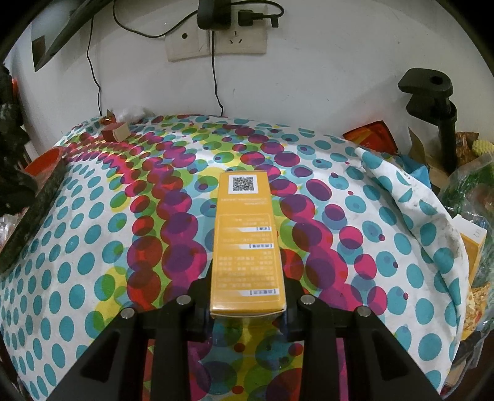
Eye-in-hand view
If the image were mirrored left to right before planning, on which side, left or right, would the small red-and-tan block at [114, 132] appear?
right

To keep the part of the dotted cloth at [92, 247] in view, which half of the photo should you cover, the right or left?
right

Starting at the middle of the photo, does the path to the small red-and-tan block at [114, 132] head away from or towards the left border?
towards

